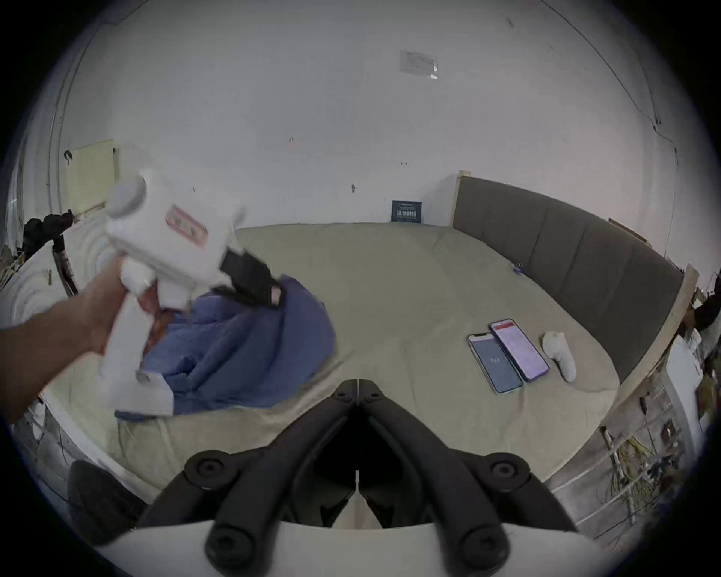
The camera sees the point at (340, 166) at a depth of 1.002m.
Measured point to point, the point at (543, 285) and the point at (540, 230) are 0.178m apart.
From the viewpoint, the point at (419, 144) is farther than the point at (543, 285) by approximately 0.465m.
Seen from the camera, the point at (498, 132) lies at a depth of 0.911m.
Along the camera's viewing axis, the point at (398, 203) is 1.142m out.
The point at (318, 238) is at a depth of 0.865m.
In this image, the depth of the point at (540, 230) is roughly 0.510m.
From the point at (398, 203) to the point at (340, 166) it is 0.388m.
